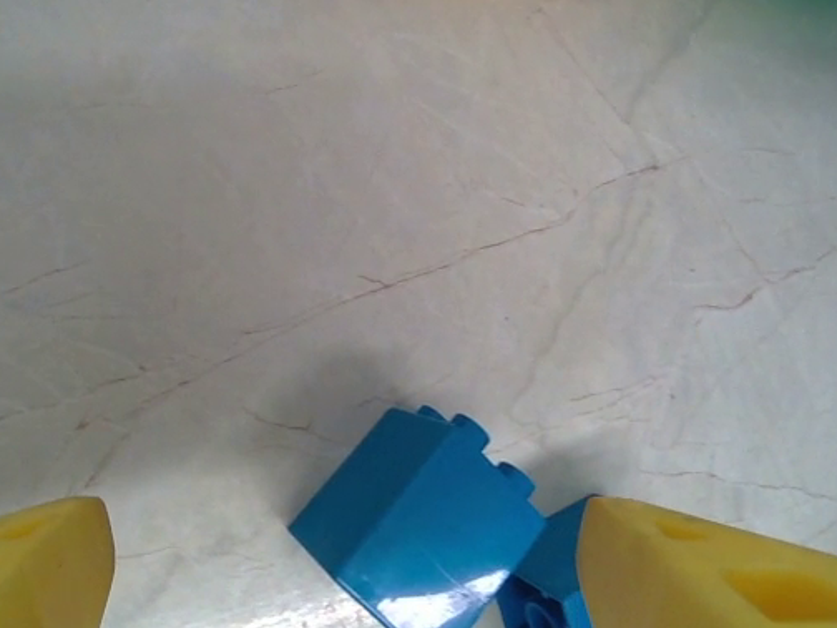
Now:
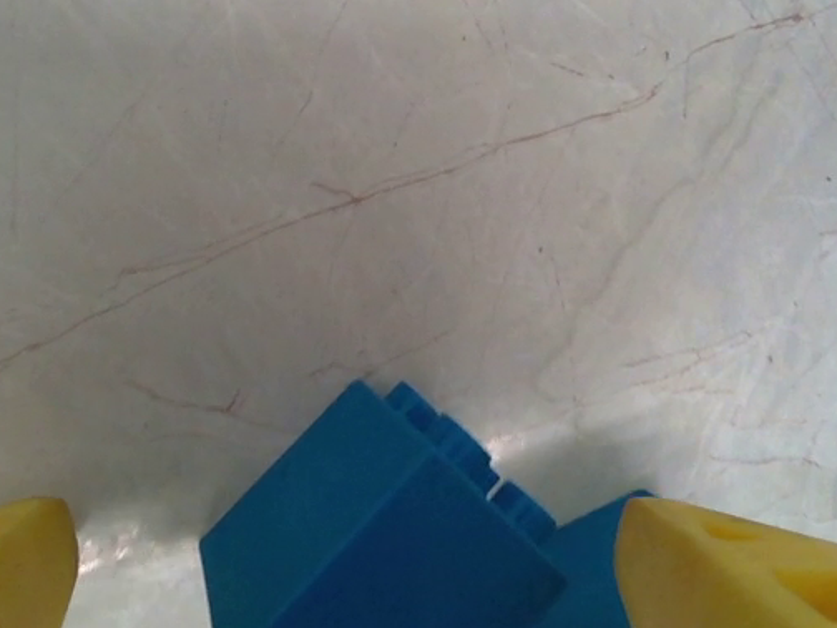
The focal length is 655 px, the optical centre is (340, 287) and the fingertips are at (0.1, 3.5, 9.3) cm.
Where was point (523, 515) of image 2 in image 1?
[514, 479]
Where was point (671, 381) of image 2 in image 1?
[604, 412]
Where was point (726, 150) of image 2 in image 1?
[621, 252]
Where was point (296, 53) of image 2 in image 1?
[347, 195]
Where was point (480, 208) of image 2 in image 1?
[465, 291]
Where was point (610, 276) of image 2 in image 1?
[554, 337]
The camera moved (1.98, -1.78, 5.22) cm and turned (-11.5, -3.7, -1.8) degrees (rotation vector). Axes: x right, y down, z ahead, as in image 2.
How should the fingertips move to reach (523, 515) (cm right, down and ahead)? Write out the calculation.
Same point in image 1: (514, 479)
Lens distortion: small
With the camera's turn undone = (514, 479) rotated by (11.5, 3.7, 1.8) degrees = (549, 350)
Shift in y = 350 - 515 = -165 px
Pixels from centre = 350 - 287 = 63 px
Depth = (focal length * move down - pixels from centre * move ahead) / shift = (655 * (-1.78) - 63 * 5.22) / (-165) = (-1165.9 - 328.86) / (-165) = -1494.76 / (-165) = 9.1 cm
Right of the camera = (x - centre x) * depth / focal length = (523 - 340) * 9.1 / 655 = 2.5 cm
Down from the camera = (y - centre y) * depth / focal length = (515 - 287) * 9.1 / 655 = 3.2 cm
Offset = (right, down, depth) - fingertips = (2.5, 3.2, 9.1) - (0.1, 3.5, 9.3) = (2.4, -0.3, -0.2) cm
Would the fingertips close on that exact spot? maybe
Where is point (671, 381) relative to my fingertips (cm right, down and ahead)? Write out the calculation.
Same point in image 1: (604, 412)
Lens distortion: small
With the camera's turn undone = (604, 412) rotated by (11.5, 3.7, 1.8) degrees = (647, 290)
Shift in y = 290 - 381 = -91 px
Pixels from centre = 290 - 287 = 3 px
Depth = (focal length * move down - pixels from centre * move ahead) / shift = (655 * (-1.78) - 3 * 5.22) / (-91) = (-1165.9 - 15.66) / (-91) = -1181.56 / (-91) = 13.0 cm
Right of the camera = (x - centre x) * depth / focal length = (671 - 340) * 13.0 / 655 = 6.6 cm
Down from the camera = (y - centre y) * depth / focal length = (381 - 287) * 13.0 / 655 = 1.9 cm
Offset = (right, down, depth) - fingertips = (6.6, 1.9, 13.0) - (0.1, 3.5, 9.3) = (6.5, -1.6, 3.7) cm
Would the fingertips close on that exact spot? no
